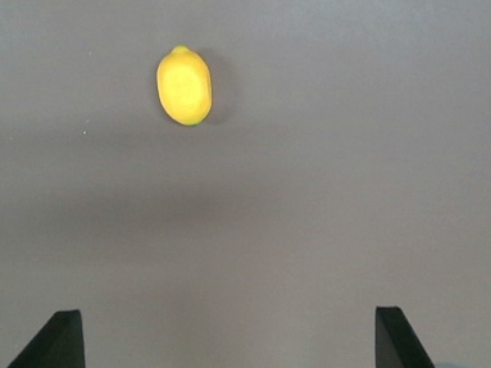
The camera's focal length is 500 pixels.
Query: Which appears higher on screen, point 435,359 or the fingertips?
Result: The fingertips are higher in the picture.
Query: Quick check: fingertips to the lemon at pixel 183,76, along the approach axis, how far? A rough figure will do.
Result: 39 centimeters ahead.
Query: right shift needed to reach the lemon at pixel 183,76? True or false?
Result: false
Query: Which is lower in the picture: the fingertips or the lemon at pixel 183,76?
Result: In the picture, the fingertips appear lower than the lemon at pixel 183,76.
